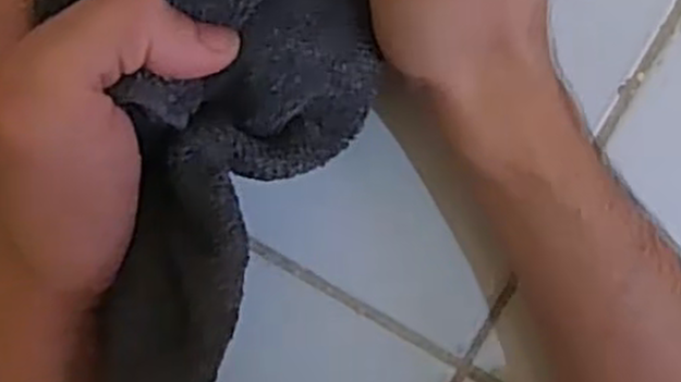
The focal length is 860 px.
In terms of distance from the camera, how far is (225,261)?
232mm

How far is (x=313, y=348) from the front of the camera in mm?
315

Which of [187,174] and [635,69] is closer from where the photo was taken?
[187,174]

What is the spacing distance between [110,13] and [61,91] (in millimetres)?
22

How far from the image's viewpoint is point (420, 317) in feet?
1.000

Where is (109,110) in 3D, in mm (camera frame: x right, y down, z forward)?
(-54, -19, 208)

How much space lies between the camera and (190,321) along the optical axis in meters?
0.229

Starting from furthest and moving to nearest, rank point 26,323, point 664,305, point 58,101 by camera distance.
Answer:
1. point 664,305
2. point 26,323
3. point 58,101

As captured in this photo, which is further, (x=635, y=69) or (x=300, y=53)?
(x=635, y=69)

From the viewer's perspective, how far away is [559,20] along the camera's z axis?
0.295 meters

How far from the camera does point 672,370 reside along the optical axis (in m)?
0.247

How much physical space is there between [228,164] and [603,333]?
119mm

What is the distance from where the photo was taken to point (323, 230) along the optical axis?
30.5 centimetres

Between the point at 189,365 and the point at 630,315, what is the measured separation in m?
0.124

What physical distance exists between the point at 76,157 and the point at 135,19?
3.5 centimetres

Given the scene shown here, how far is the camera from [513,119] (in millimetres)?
236

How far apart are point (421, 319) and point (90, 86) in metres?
0.151

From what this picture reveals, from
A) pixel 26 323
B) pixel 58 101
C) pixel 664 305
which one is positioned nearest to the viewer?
pixel 58 101

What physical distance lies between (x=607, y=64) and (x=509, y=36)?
3.27 inches

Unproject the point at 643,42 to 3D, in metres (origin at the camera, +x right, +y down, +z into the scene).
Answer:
(0.107, -0.052, 0.293)

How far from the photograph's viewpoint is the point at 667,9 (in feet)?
0.959

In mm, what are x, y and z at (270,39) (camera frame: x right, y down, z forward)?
(-18, -41, 231)
